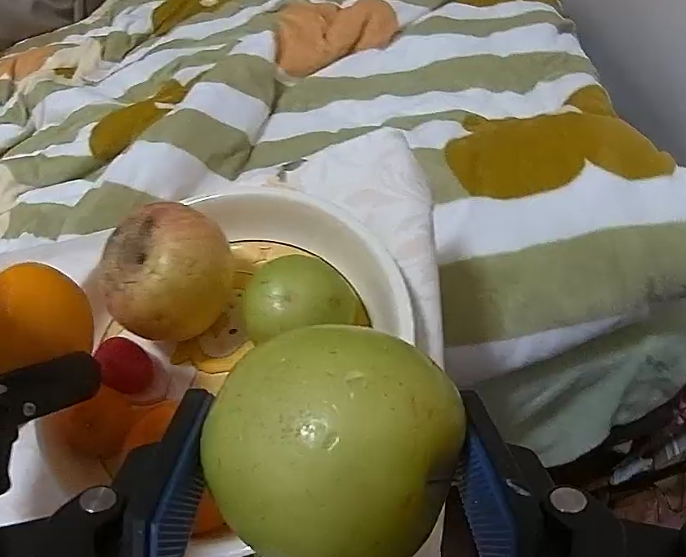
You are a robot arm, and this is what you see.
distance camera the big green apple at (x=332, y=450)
0.080 metres.
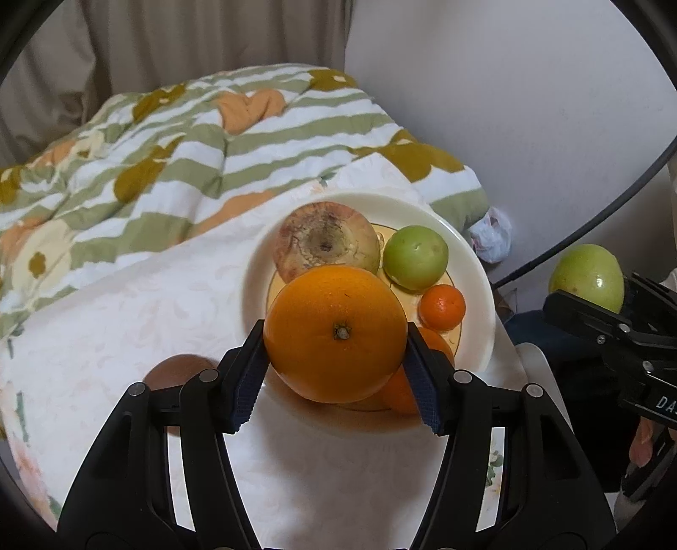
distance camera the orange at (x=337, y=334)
0.082 metres.
